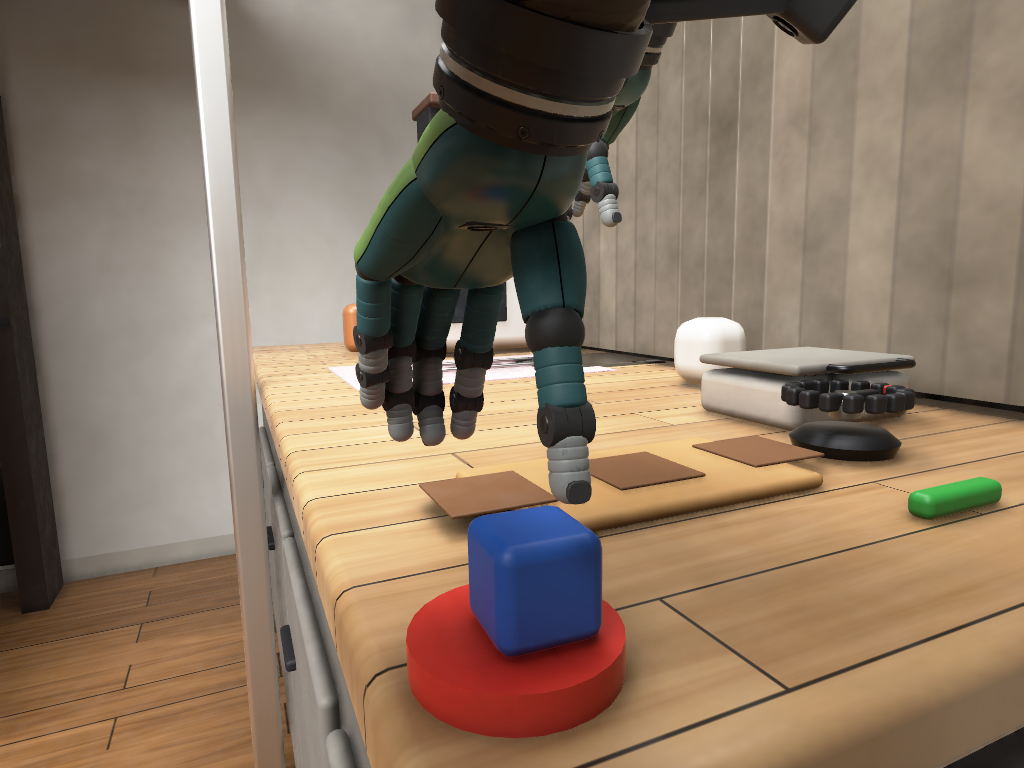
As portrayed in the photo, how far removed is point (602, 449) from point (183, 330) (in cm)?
230.1

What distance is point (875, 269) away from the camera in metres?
0.93

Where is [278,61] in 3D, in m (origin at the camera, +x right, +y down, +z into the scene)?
(-0.932, -1.288, 2.500)

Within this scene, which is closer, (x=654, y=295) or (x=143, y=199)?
(x=654, y=295)

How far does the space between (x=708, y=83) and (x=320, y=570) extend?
1.18 m

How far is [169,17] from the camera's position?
91.88 inches

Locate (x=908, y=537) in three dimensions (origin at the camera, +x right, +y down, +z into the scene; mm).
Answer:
(271, 105, 427)

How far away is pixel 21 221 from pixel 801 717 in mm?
2811

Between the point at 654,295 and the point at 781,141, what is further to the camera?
the point at 654,295

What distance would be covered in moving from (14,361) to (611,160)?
2036 millimetres

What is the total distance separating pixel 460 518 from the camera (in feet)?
1.57

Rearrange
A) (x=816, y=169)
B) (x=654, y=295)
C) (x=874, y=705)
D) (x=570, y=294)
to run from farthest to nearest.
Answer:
(x=654, y=295)
(x=816, y=169)
(x=874, y=705)
(x=570, y=294)

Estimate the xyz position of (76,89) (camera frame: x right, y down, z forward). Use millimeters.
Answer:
(-1564, -1057, 2247)

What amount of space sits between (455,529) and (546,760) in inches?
9.26

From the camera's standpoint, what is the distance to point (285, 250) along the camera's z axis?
259.8 centimetres

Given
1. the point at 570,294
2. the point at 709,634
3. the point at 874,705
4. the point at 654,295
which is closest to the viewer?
the point at 570,294

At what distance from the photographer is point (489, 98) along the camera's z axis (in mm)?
183

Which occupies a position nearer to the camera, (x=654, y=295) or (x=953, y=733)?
(x=953, y=733)

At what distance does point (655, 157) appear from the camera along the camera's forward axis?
1384mm

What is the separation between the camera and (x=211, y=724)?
1602 millimetres

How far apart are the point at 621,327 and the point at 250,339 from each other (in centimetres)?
85.3

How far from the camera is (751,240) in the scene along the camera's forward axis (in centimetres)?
114.9

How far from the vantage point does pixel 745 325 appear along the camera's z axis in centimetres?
117.8
